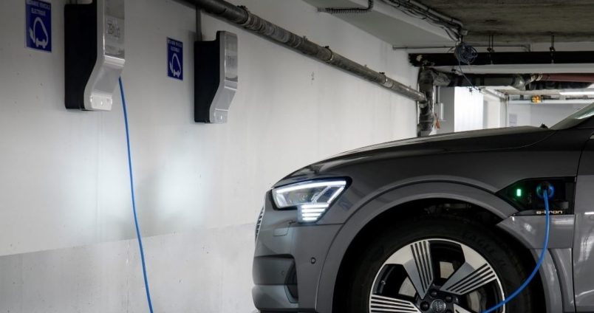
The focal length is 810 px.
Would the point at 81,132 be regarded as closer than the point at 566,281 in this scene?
No

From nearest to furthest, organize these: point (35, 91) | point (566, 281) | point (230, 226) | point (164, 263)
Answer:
1. point (566, 281)
2. point (35, 91)
3. point (164, 263)
4. point (230, 226)

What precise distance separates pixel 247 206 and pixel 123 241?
7.02 ft

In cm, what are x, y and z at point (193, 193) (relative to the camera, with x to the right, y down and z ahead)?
(-79, 28, 619)

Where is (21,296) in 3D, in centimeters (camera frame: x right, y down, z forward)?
(-144, 73, 423)

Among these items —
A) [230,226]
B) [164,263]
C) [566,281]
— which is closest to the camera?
[566,281]

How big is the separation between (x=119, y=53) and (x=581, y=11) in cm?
719

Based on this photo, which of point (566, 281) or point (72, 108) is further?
point (72, 108)

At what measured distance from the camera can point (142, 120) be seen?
545 cm

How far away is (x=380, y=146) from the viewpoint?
3.78m

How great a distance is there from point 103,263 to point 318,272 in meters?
2.01

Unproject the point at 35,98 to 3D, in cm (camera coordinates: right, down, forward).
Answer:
(-140, -31, 434)

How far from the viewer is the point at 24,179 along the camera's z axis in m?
4.26

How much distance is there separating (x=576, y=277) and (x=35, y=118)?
284 centimetres

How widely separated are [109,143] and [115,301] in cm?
101

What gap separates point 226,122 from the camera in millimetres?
6473

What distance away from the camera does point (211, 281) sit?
21.4ft

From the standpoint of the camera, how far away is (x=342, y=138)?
33.2 feet

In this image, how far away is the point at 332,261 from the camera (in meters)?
3.45

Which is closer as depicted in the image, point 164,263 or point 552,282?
point 552,282

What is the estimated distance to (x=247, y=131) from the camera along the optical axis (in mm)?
7141

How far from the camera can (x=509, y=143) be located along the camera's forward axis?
3416mm

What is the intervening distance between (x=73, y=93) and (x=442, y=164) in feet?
7.39
